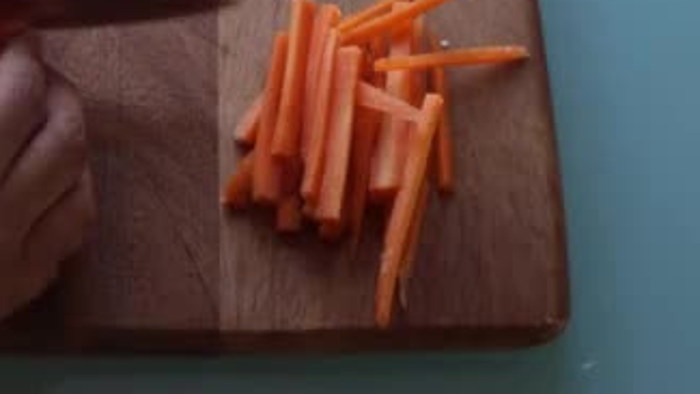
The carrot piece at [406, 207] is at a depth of 68 centimetres.
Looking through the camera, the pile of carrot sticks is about 70 centimetres away.
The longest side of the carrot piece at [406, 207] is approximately 8 centimetres.
